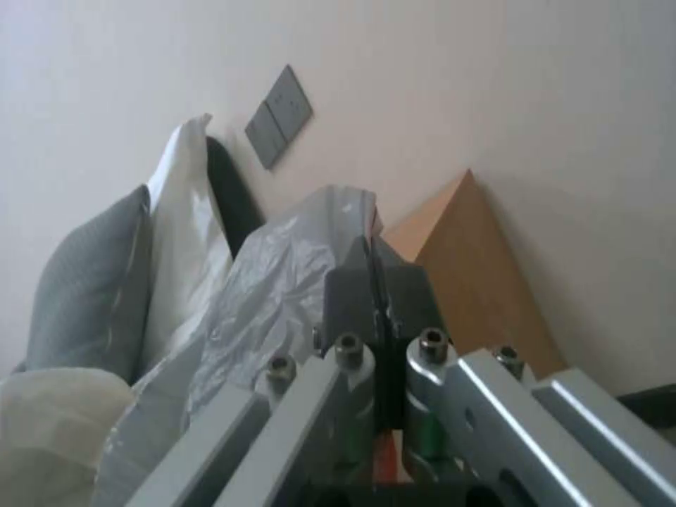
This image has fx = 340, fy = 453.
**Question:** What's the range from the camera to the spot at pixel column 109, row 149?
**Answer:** 110.4 cm from the camera.

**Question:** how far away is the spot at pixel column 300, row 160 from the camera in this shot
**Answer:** The camera is 74.8 cm from the spot at pixel column 300, row 160.

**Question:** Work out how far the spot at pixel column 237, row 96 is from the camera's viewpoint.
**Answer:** The camera is 78.2 cm from the spot at pixel column 237, row 96.

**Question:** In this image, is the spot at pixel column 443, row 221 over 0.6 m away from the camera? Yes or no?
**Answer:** No

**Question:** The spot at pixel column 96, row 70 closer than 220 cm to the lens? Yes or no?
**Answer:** Yes

